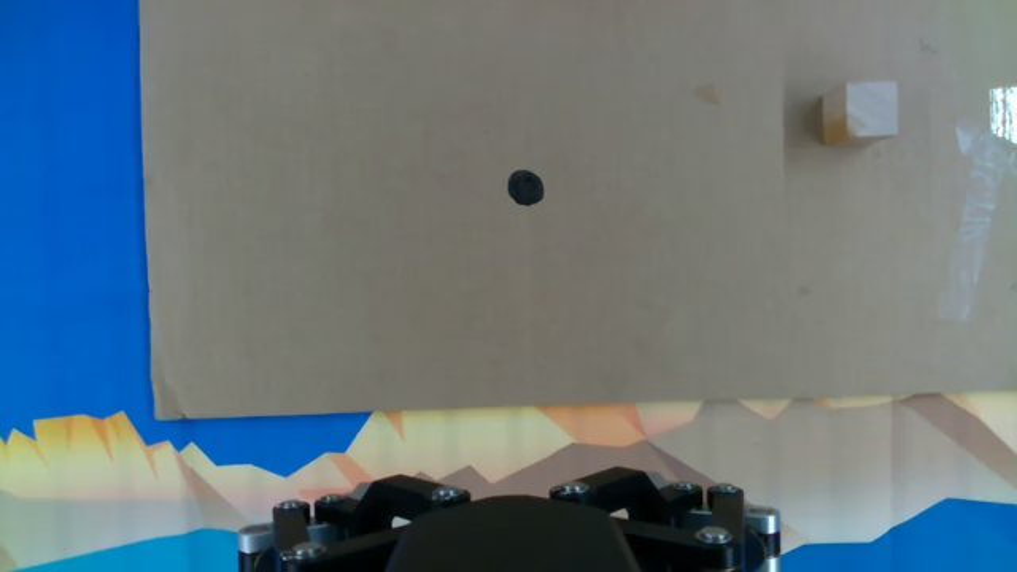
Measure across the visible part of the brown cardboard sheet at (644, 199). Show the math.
True span ~ 50.2 cm
Edge pixels: (146, 209), (967, 193)
Apparent span = sqrt((967 - 146)**2 + (209 - 193)**2) = 821 px
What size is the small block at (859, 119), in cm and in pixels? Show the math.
True span ~ 3.5 cm
Edge pixels: (858, 81), (861, 143)
Apparent span = sqrt((861 - 858)**2 + (143 - 81)**2) = 62 px
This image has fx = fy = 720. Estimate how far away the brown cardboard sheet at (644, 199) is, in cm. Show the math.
Distance = focal length * true span / apparent span = 720 * 50.2 / 821 = 44.0 cm
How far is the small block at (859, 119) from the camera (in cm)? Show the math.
Distance = focal length * true span / apparent span = 720 * 3.5 / 62 = 40.6 cm
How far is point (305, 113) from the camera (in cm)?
43.7
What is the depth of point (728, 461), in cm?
44.4
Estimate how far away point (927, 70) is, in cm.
44.3
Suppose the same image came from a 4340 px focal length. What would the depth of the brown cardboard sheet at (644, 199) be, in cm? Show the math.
Distance = focal length * true span / apparent span = 4340 * 50.2 / 821 = 265.4 cm
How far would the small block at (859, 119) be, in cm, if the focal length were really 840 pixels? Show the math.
Distance = focal length * true span / apparent span = 840 * 3.5 / 62 = 47.4 cm
